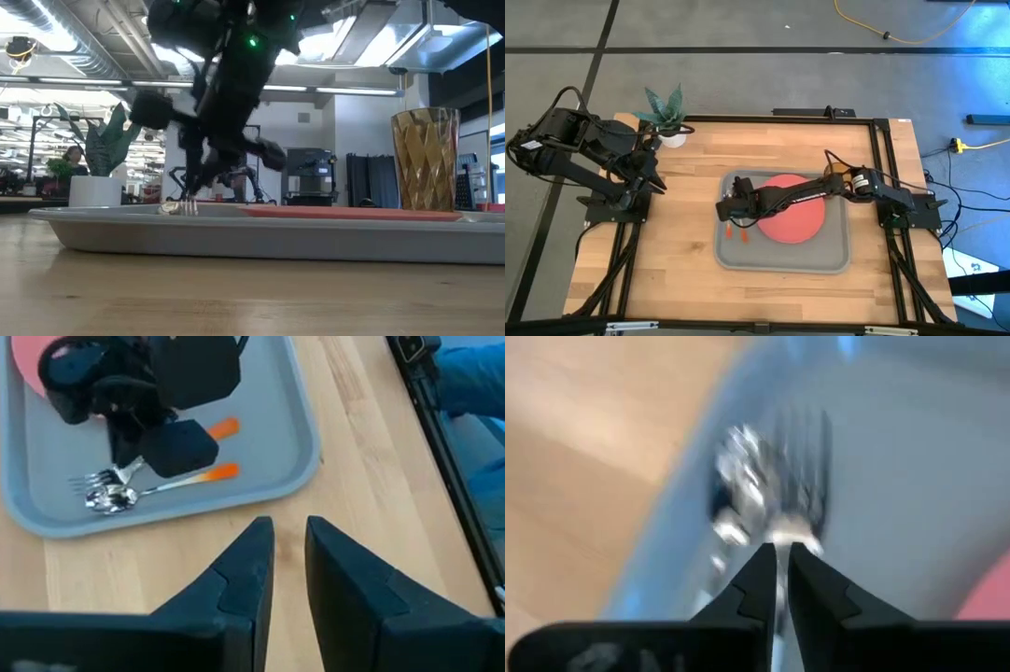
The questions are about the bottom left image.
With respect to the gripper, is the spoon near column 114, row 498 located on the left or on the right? Left
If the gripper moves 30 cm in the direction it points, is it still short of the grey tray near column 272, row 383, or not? Yes
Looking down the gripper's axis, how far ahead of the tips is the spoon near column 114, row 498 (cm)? 31.7 cm
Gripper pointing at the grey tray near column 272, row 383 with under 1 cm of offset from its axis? No
